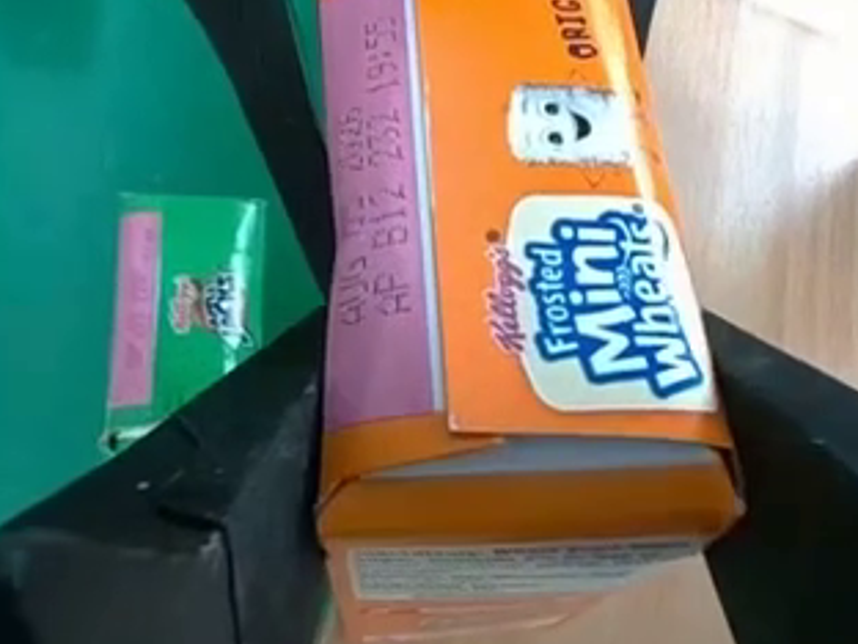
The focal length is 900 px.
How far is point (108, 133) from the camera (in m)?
0.388
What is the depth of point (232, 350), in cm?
22.9
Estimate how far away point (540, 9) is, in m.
0.104
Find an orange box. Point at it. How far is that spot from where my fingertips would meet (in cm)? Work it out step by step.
Where the fingertips would meet: at (527, 353), depth ~ 10.9 cm
Orange box: at (523, 449), depth ~ 7.8 cm
Forward = object depth - fingertip depth = 7.8 - 10.9 = -3.1 cm
Right of the fingertips ~ -0.3 cm
Down from the fingertips ~ 0.3 cm
Straight-line distance = sqrt(forward**2 + right**2 + down**2) = sqrt((-3.1)**2 + (-0.3)**2 + 0.3**2) = 3.1 cm
